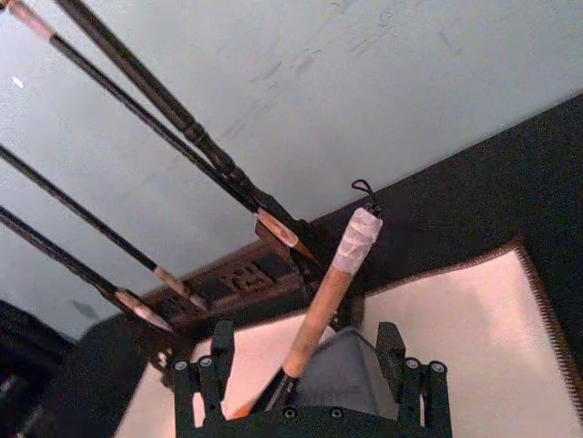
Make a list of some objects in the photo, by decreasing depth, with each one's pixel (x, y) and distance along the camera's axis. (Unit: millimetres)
- white felt mat: [260, 350]; 369 mm
- white felt mat: [484, 321]; 234 mm
- grey plastic container: [344, 370]; 225 mm
- wooden handle brush: [364, 226]; 166 mm

